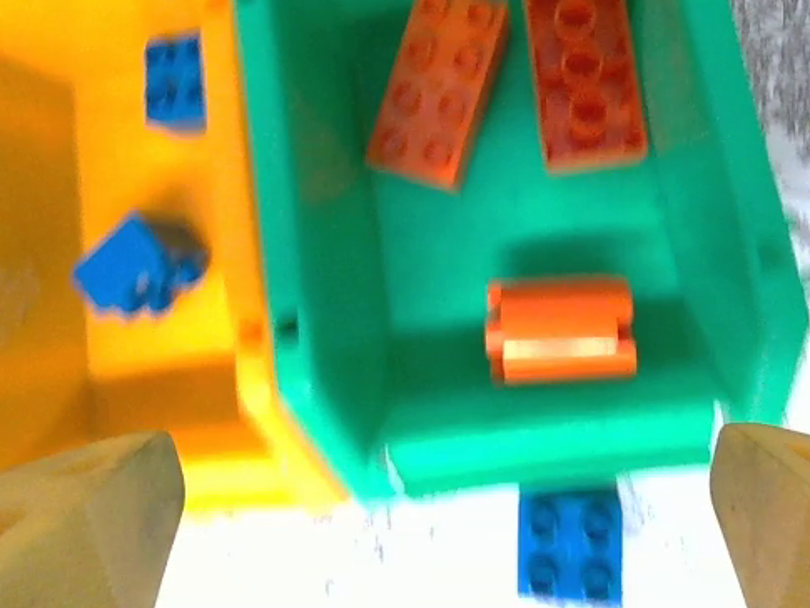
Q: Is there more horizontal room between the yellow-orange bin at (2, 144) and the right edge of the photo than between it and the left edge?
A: yes
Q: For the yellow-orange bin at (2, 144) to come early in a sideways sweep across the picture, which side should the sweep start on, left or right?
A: left
